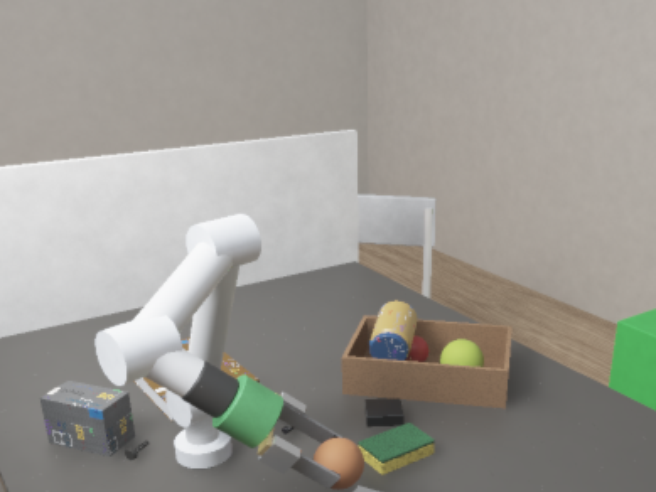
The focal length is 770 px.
Prompt: Estimate the distance between the camera and the jar seen at 393,332. Answer in a sentence.
Response: Judging by eye, the jar seen at 393,332 is 139 centimeters from the camera.

Prompt: What distance separates the sponge seen at 397,449 from the camera? Answer in a sentence.
Response: In camera coordinates, the sponge seen at 397,449 has a depth of 117 centimeters.

Prompt: The jar seen at 393,332 from the sponge seen at 397,449, distance? Answer in a sentence.
Response: The 3D distance between the jar seen at 393,332 and the sponge seen at 397,449 comes to 27 centimeters.

Prompt: Which of the ball seen at 341,460 or point 452,369 is the shorter distance from the camera? Answer in a sentence.
Response: Out of the ball seen at 341,460 and point 452,369, closest to the camera is the ball seen at 341,460.

Prompt: Distance from the ball seen at 341,460 to the box seen at 88,418? Answer in a sentence.
Response: The box seen at 88,418 and the ball seen at 341,460 are 48 centimeters apart.

Prompt: Which one's further back, point 37,371 or the box seen at 88,418? Answer in a sentence.
Response: Measured from the camera, the farther of point 37,371 and the box seen at 88,418 is point 37,371.

Prompt: Point 461,352 — depth? Answer in a sentence.
Response: In camera coordinates, point 461,352 has a depth of 139 centimeters.

